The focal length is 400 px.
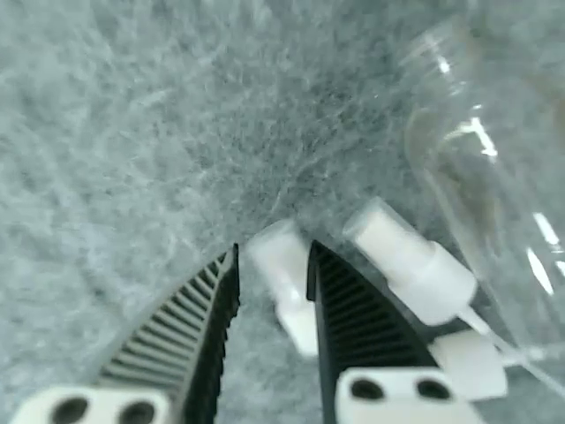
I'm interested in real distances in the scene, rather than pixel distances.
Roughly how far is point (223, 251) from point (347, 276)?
46 mm

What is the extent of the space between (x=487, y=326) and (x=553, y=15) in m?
0.10

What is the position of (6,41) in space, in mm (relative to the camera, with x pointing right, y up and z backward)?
(-85, 54, -123)

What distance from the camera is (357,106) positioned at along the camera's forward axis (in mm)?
124

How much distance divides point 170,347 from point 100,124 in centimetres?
7.8

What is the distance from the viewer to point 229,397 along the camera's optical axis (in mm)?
149

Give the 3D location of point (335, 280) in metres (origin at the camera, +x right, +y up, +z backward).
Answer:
(0.015, -0.018, -0.109)

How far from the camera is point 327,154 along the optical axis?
12.7cm

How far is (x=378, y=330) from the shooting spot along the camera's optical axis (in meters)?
0.09

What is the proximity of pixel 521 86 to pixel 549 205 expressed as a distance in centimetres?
4.0

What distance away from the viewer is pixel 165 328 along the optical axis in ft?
0.30

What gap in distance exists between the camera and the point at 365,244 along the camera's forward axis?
12.3 cm

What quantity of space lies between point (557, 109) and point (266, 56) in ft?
0.30

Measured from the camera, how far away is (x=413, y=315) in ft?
0.46

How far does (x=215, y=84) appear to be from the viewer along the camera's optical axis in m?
0.12

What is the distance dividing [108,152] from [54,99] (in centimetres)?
2.3

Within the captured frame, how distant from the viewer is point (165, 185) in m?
0.13

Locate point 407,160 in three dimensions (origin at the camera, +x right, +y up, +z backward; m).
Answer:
(0.040, 0.018, -0.127)
